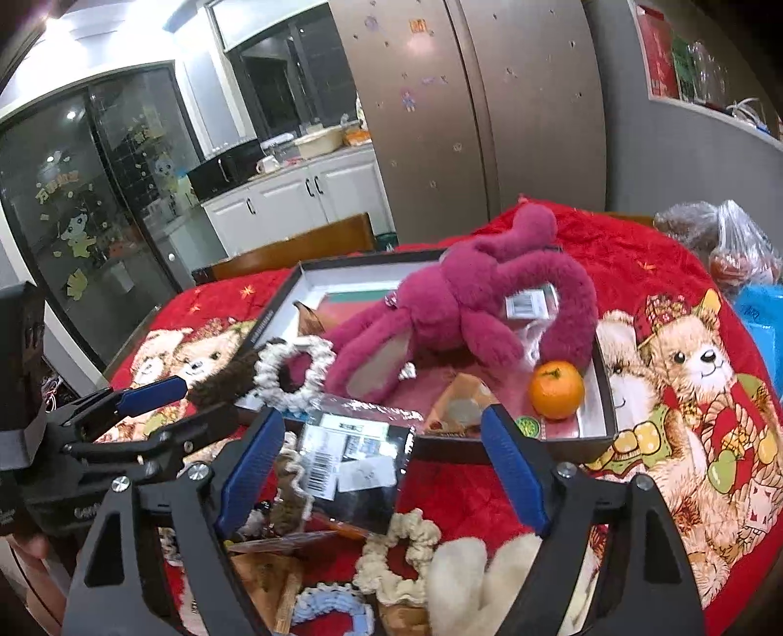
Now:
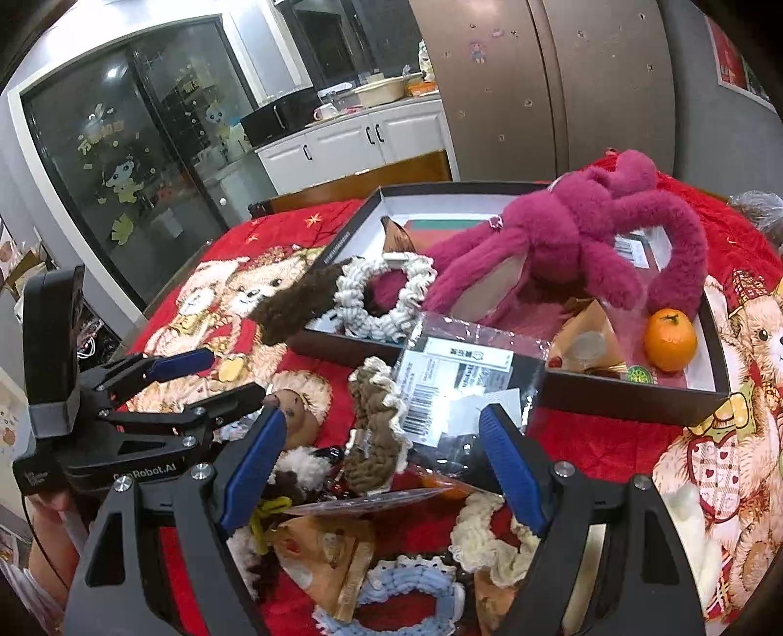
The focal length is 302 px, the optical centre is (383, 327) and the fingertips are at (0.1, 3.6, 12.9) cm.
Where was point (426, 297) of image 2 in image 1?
[326, 377]
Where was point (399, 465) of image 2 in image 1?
[306, 515]
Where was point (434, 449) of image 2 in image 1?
[332, 502]
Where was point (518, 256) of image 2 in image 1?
[401, 336]
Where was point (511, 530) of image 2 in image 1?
[406, 561]
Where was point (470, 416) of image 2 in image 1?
[356, 476]
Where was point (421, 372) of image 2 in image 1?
[318, 442]
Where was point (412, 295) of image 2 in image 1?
[315, 375]
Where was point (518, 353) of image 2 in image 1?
[393, 425]
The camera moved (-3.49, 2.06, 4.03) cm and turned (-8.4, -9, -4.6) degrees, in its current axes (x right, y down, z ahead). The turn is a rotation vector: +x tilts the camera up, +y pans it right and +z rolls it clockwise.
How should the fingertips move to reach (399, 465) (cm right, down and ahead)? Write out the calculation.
Same point in image 1: (306, 515)
Lens distortion: too large to triangulate
Estimated depth ≈ 12.0 cm
Right of the camera ≈ 0.7 cm
Down from the camera ≈ 6.0 cm
Offset = (right, down, depth) - fingertips = (0.7, 6.0, 12.0) - (0.1, 3.6, 12.9) = (0.6, 2.4, -0.9) cm
Is that point where the fingertips would close? no
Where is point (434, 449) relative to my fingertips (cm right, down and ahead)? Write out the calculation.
Same point in image 1: (332, 502)
Lens distortion: too large to triangulate
Estimated depth ≈ 12.5 cm
Right of the camera ≈ 2.3 cm
Down from the camera ≈ 5.5 cm
Offset = (right, down, depth) - fingertips = (2.3, 5.5, 12.5) - (0.1, 3.6, 12.9) = (2.2, 1.9, -0.4) cm
Is that point where the fingertips would close? maybe
